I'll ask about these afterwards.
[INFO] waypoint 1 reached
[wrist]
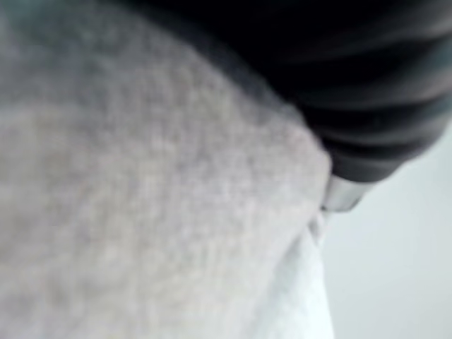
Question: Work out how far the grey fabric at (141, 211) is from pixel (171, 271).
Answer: 2.8cm

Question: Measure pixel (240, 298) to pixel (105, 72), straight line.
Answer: 7.6cm

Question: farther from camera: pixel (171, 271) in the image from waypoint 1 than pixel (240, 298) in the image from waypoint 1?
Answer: yes

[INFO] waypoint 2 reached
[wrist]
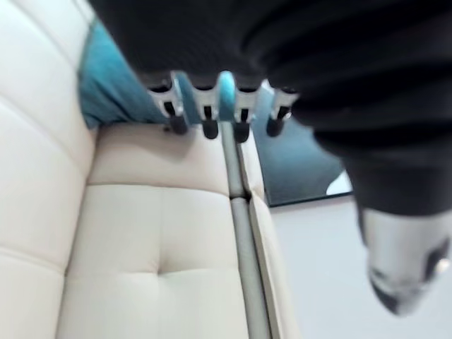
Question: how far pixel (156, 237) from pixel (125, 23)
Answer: 54.9cm

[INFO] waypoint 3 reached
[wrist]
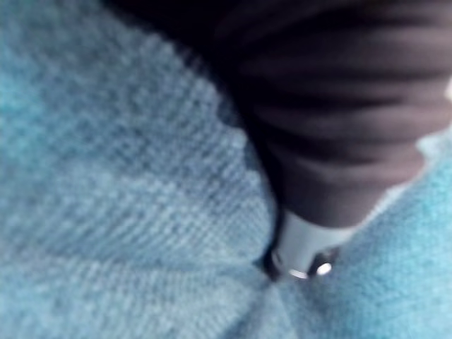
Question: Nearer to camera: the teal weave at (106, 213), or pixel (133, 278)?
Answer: the teal weave at (106, 213)

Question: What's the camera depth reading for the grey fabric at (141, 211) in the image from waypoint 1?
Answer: 8.5cm

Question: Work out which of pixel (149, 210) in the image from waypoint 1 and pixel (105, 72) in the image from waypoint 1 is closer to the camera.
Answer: pixel (105, 72) in the image from waypoint 1

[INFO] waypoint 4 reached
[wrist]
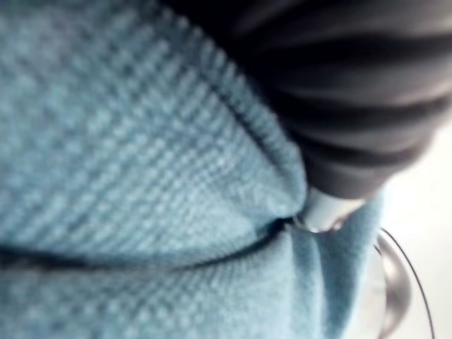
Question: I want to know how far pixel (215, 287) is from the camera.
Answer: 7.5cm

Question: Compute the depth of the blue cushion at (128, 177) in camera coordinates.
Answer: 5.3cm

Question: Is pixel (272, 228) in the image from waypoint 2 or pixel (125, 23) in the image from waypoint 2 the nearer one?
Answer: pixel (125, 23) in the image from waypoint 2

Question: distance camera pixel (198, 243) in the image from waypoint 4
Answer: 7.3cm

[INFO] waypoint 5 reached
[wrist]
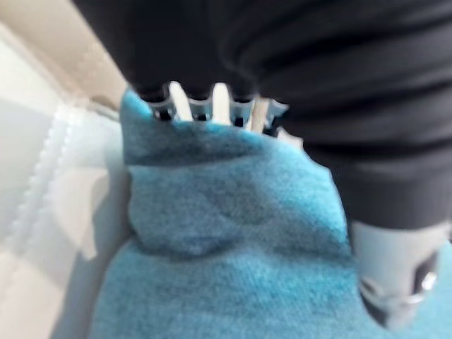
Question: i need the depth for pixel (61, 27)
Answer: 11.1cm

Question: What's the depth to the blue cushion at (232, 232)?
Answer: 11.3cm

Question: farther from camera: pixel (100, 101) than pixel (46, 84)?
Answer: yes

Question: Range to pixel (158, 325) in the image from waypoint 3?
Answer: 7.5cm

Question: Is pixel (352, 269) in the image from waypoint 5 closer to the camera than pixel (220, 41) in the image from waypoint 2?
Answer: no

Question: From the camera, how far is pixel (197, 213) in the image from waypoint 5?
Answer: 11.6cm

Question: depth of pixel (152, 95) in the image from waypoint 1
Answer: 4.9cm

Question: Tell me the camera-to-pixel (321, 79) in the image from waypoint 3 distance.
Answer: 4.8cm

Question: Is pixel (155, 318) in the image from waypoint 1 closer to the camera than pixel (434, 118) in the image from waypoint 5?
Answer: no

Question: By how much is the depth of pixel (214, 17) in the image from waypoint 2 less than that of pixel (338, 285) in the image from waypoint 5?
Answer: 4.0cm

